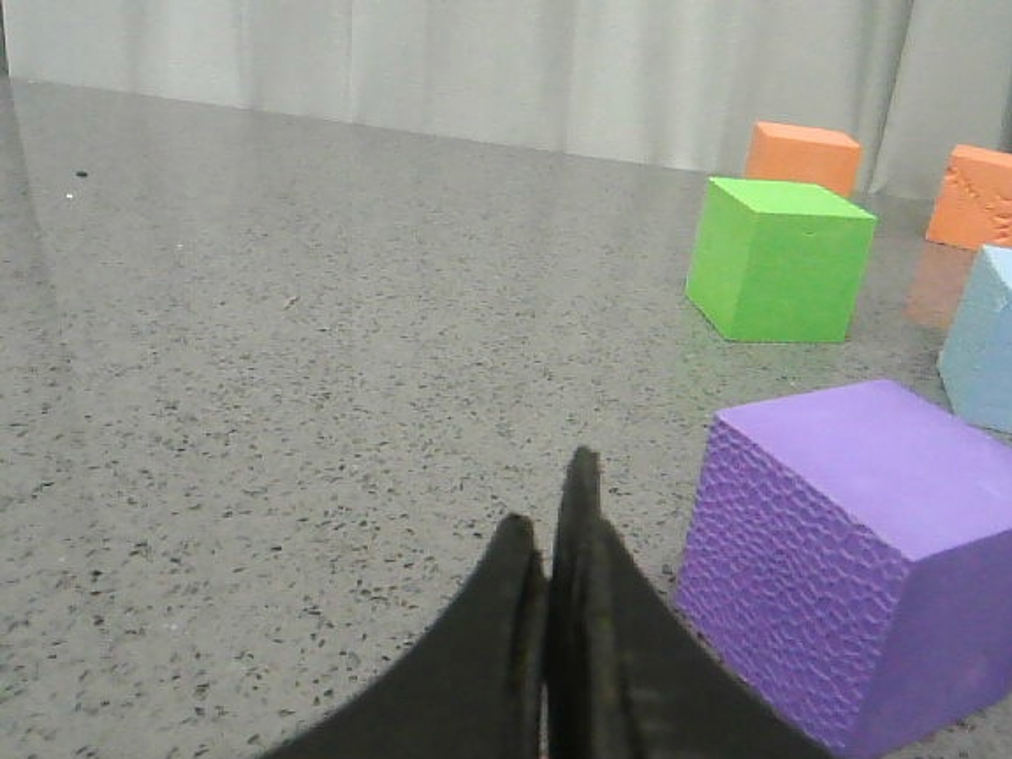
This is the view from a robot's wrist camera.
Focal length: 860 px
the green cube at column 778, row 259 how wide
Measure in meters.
0.082 m or so.
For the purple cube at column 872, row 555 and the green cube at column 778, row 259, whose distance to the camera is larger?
The green cube is farther.
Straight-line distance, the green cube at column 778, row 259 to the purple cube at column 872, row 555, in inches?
About 9.4 in.
